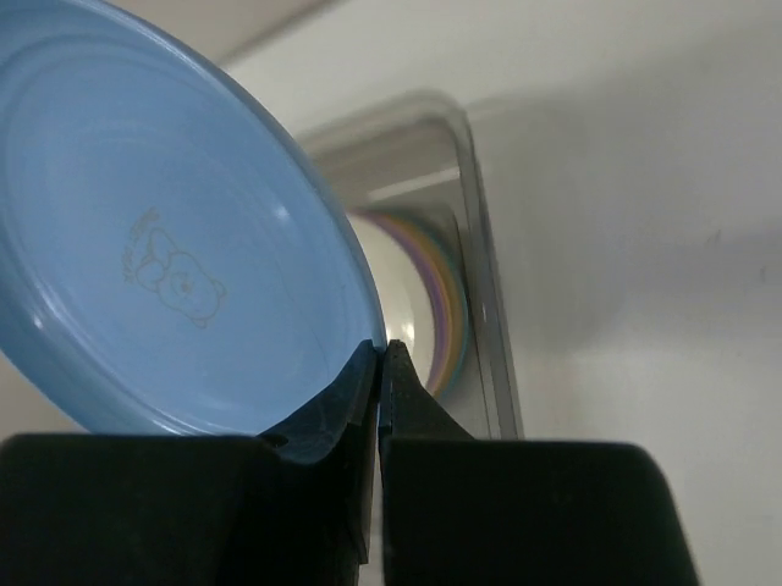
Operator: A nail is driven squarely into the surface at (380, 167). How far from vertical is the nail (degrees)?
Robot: ~2°
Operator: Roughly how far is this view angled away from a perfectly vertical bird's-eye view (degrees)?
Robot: ~32°
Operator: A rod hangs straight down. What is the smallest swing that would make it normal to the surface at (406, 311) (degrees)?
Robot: ~7°
